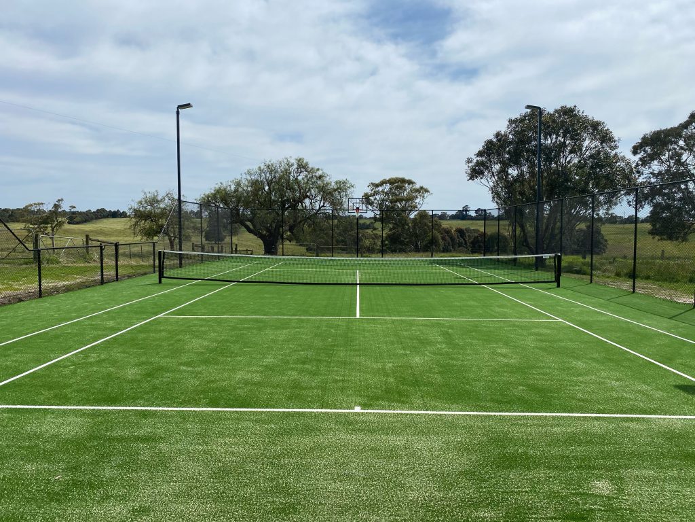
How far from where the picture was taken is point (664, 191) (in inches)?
776

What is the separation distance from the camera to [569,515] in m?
3.25

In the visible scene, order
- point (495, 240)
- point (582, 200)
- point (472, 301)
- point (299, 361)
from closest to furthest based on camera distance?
point (299, 361)
point (472, 301)
point (582, 200)
point (495, 240)

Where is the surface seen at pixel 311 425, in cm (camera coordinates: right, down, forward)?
(-36, 166, 476)

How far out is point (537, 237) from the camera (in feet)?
70.7

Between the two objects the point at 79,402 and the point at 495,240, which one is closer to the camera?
the point at 79,402

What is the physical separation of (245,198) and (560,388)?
3449 cm

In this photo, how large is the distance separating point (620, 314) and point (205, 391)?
968cm

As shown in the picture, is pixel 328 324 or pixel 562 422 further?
pixel 328 324

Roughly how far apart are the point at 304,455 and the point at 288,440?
35 cm

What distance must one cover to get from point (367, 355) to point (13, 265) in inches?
934

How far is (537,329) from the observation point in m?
9.30

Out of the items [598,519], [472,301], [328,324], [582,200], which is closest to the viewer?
[598,519]

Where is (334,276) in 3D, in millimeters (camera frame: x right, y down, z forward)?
(-553, 666, 19703)

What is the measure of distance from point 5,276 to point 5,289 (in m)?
4.38

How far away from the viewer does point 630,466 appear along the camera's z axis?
12.9 feet

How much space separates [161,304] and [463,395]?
354 inches

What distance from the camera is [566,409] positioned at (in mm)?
5188

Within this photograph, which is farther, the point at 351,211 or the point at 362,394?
the point at 351,211

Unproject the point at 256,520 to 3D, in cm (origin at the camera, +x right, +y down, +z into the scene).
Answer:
(-61, 175, 319)

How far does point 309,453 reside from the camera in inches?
163

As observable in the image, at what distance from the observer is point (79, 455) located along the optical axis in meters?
4.09

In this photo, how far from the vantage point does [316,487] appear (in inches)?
141
